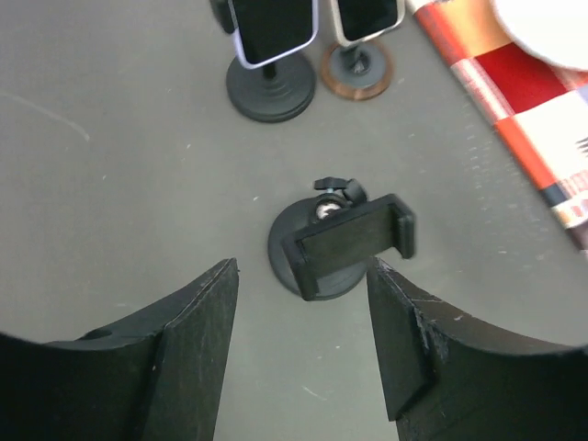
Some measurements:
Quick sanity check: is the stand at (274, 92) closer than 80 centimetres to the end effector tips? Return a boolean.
true
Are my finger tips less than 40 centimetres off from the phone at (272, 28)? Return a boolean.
true
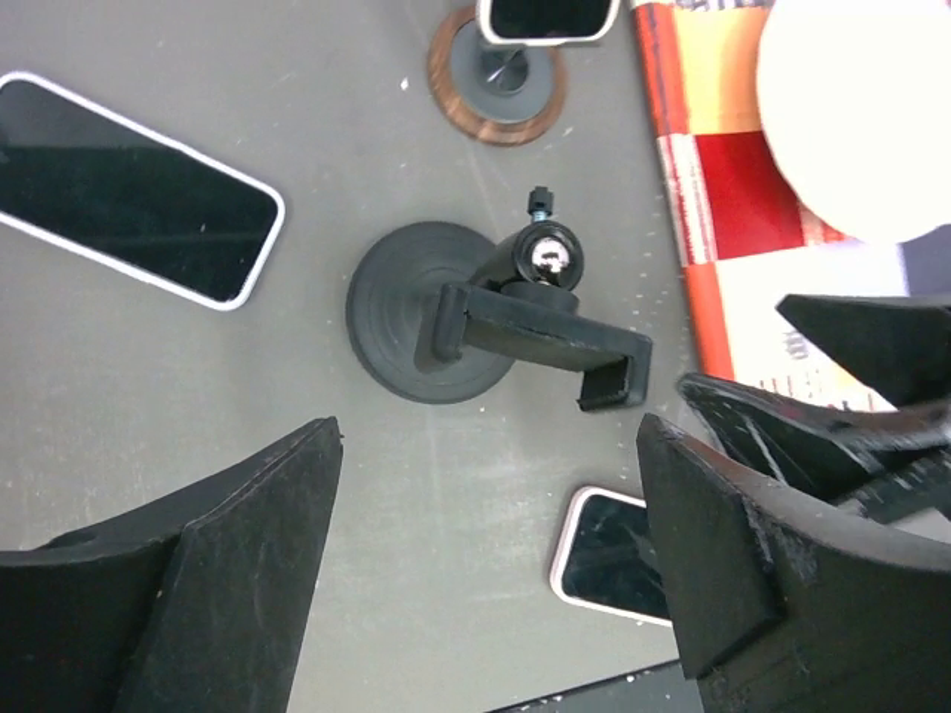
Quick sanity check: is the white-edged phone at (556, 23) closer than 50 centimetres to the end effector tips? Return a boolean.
true
